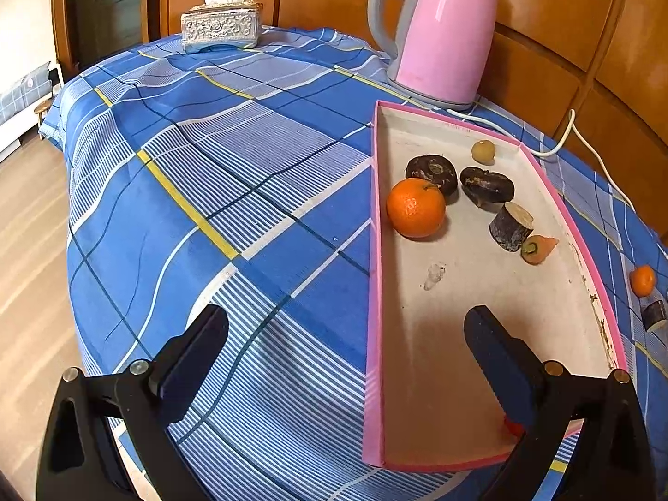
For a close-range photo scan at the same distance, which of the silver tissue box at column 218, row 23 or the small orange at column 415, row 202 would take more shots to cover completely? the silver tissue box
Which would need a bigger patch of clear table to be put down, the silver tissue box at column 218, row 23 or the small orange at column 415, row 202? the silver tissue box
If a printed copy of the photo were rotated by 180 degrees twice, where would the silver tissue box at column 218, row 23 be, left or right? left
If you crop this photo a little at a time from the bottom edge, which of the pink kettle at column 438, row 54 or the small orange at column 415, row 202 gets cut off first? the small orange
